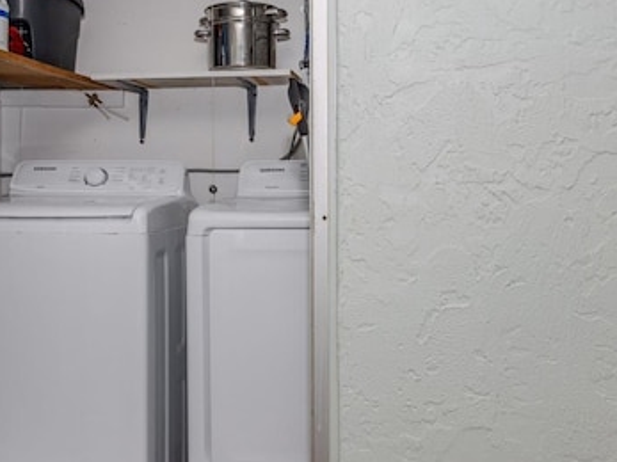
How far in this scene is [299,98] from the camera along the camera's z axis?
7.18 ft

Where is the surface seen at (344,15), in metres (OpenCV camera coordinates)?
(0.07, -0.40, 1.33)

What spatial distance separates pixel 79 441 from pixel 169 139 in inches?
44.5

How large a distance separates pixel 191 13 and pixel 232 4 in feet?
1.34

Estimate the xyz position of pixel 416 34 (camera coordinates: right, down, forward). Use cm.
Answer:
(20, -36, 132)

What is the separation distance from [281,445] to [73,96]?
151 cm

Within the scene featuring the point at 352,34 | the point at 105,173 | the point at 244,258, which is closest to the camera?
the point at 352,34

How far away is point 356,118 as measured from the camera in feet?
4.39

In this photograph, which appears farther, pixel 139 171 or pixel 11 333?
pixel 139 171

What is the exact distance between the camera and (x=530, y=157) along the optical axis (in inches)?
52.1

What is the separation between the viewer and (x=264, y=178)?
2.42m

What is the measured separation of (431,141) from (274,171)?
1.15 m

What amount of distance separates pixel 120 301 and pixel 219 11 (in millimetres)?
963

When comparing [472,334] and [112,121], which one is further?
[112,121]

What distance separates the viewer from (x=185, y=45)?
2.59m

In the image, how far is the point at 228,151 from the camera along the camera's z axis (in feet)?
8.53

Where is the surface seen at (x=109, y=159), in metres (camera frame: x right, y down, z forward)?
(-0.74, -0.27, 2.64)

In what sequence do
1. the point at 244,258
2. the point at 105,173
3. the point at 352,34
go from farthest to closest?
the point at 105,173, the point at 244,258, the point at 352,34

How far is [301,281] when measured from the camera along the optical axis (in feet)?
6.22

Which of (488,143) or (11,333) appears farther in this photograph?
(11,333)

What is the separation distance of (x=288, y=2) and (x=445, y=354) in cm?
161

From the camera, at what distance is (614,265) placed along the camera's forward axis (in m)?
1.33

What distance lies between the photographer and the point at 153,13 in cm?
260
